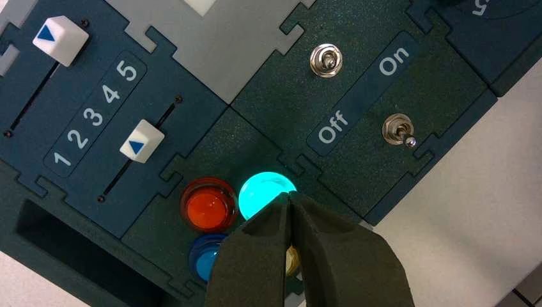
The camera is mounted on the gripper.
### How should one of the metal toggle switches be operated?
Push the lever gently along its direction of travel until it flips to the other position.

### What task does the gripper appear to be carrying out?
Pressing a button on a control panel

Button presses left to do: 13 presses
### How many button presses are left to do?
13 presses

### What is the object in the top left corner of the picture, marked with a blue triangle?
A white slider knob

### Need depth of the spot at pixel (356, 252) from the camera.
The image puts the spot at pixel (356, 252) at a depth of 3.0 in.

